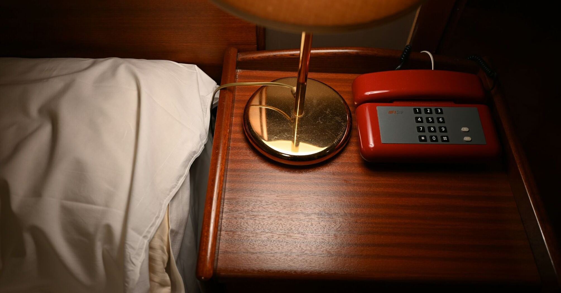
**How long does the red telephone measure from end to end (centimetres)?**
20.5

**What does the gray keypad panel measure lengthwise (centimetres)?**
15.1

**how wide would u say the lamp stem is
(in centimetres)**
1.2

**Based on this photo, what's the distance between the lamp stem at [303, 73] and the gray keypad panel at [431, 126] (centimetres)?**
21.0

